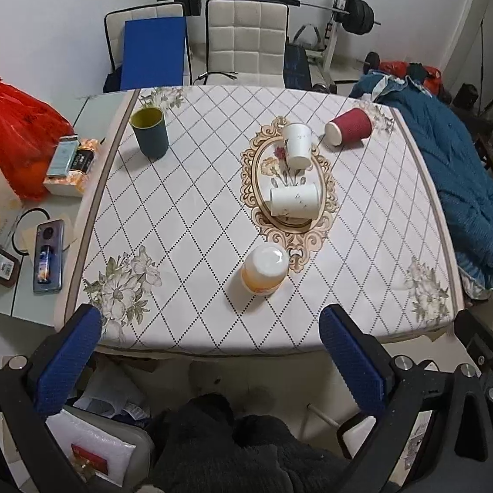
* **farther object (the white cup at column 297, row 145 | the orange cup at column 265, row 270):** the white cup
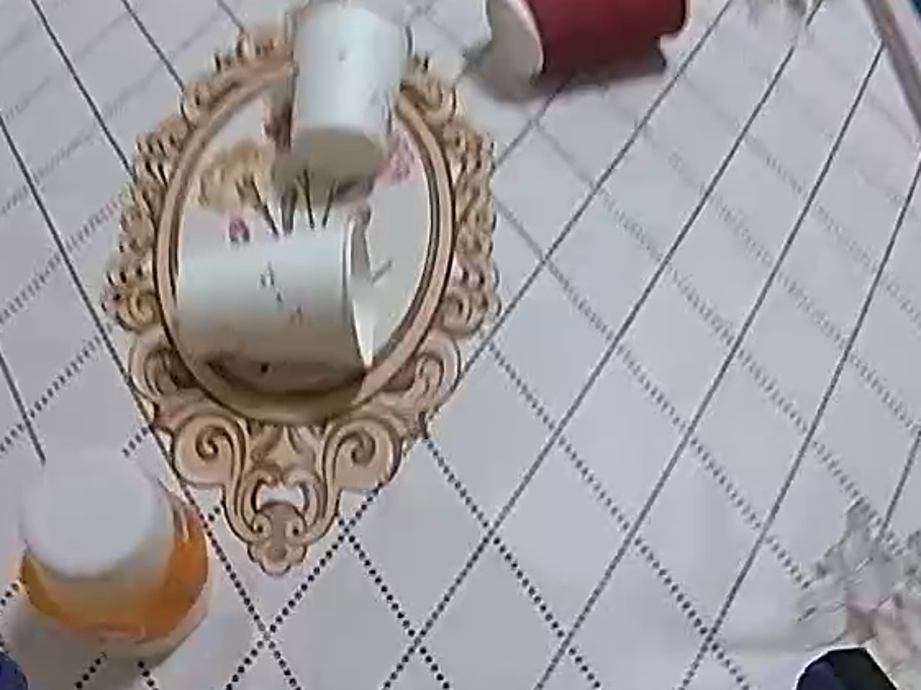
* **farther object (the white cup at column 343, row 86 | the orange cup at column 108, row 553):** the white cup
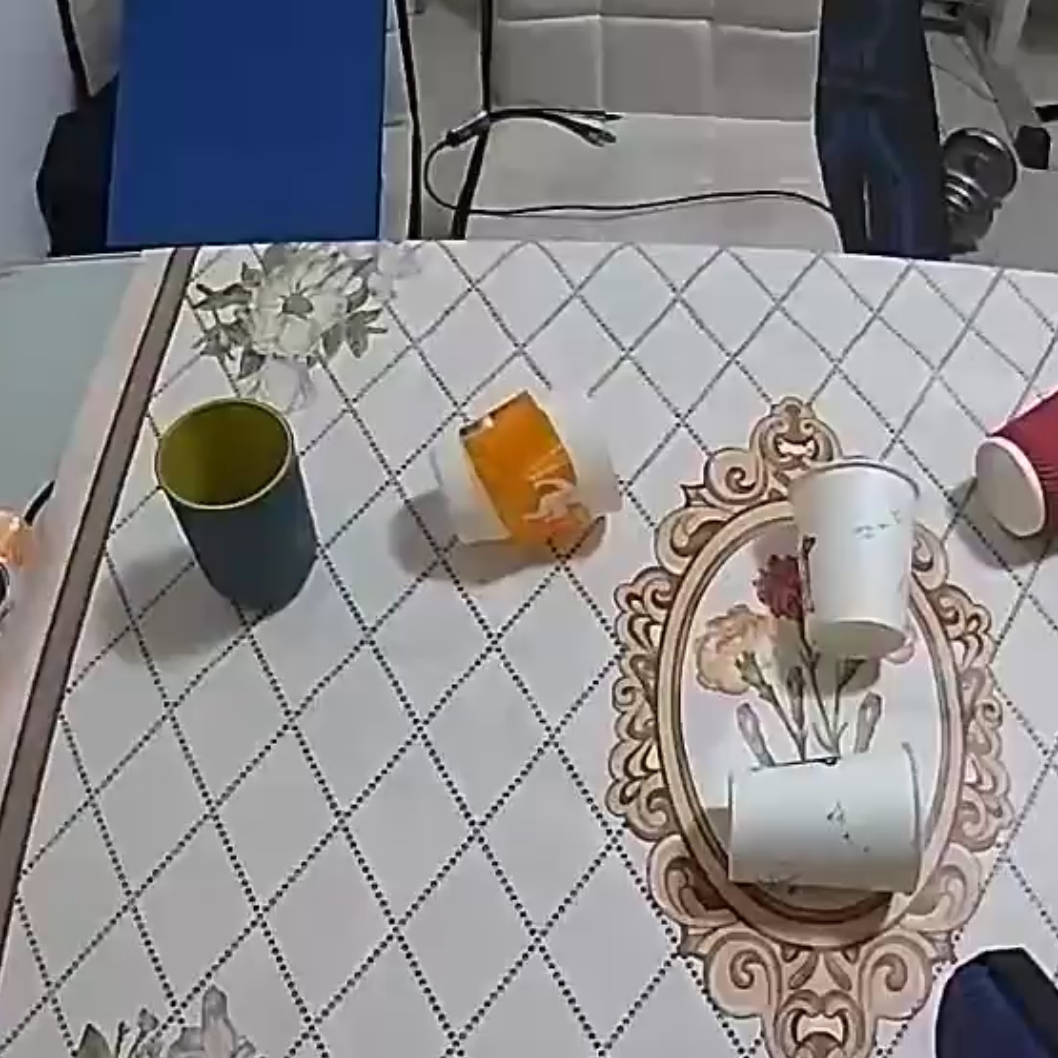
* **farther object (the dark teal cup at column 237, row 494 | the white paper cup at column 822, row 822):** the dark teal cup
